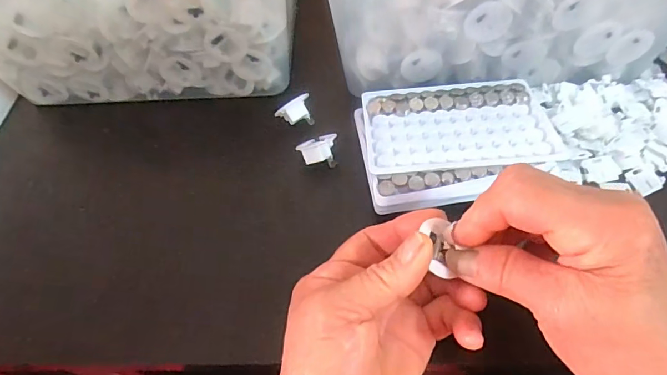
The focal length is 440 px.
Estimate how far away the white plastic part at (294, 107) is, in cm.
36.9
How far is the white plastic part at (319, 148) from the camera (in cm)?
34.5
